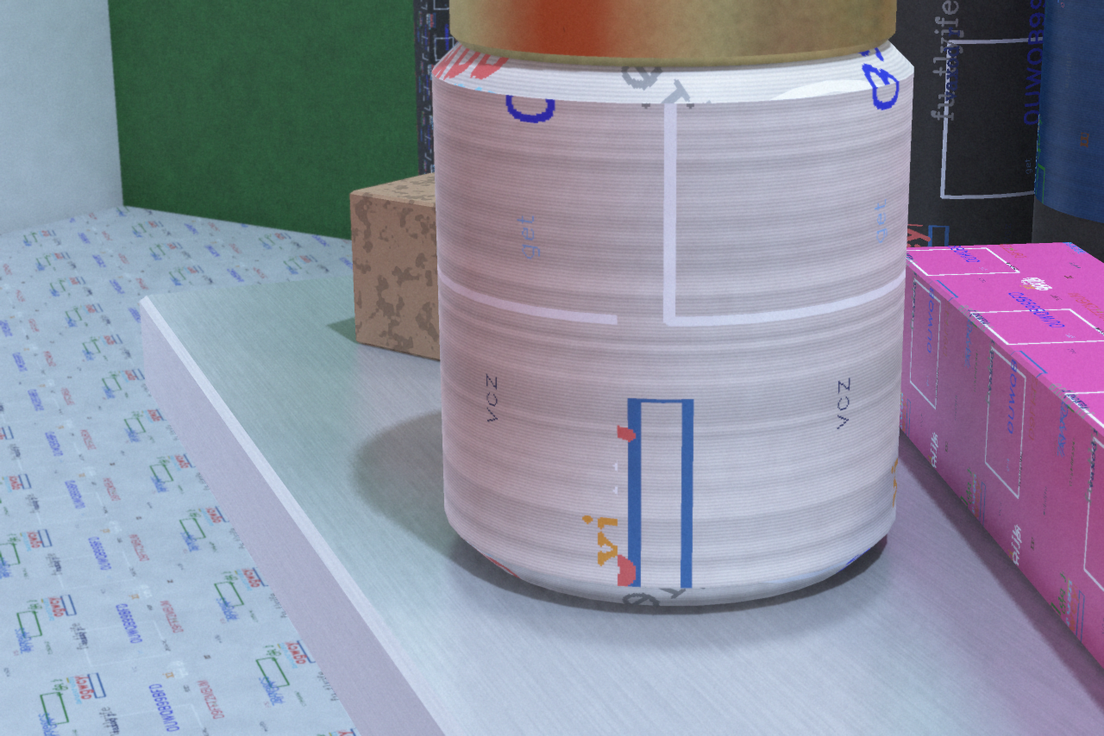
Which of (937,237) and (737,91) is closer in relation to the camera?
(737,91)

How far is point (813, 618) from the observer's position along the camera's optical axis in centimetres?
34.9

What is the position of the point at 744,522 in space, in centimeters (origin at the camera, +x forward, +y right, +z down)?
(34.5, 3.4, 2.7)

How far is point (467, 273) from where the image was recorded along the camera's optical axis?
0.35m

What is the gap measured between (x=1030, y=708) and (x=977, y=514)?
3.26 inches

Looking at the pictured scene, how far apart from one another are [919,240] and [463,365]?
0.23 meters

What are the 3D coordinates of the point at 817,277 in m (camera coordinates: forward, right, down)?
(0.338, 0.046, -0.016)

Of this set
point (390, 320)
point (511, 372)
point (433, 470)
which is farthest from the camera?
point (390, 320)

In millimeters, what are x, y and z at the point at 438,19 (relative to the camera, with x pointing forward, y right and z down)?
(2153, -125, -383)

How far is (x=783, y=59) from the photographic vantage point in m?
0.33

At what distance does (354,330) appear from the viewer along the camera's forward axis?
0.54 metres

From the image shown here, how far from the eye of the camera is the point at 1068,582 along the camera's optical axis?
0.34 m

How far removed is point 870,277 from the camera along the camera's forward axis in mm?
347

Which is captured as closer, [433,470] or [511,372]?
[511,372]

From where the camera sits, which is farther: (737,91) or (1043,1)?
(1043,1)

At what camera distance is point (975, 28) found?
52.9 centimetres

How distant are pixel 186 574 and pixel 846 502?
218.4 cm

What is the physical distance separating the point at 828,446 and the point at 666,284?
0.04 meters

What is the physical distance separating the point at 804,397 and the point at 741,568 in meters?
0.03

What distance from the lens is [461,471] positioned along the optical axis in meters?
0.37

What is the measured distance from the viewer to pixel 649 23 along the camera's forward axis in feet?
1.06

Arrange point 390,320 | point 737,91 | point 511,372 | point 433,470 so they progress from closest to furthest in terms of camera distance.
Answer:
point 737,91 < point 511,372 < point 433,470 < point 390,320

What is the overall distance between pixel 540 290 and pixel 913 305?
0.12m
